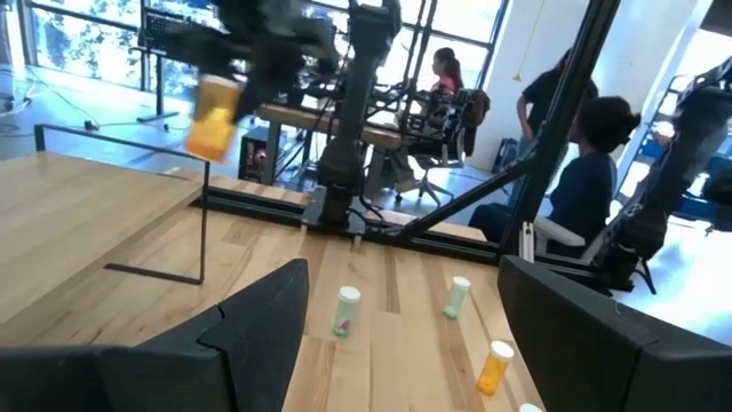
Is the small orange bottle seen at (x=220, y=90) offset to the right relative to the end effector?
no
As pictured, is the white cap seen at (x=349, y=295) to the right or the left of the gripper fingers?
left
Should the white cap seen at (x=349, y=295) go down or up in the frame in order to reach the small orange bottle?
up
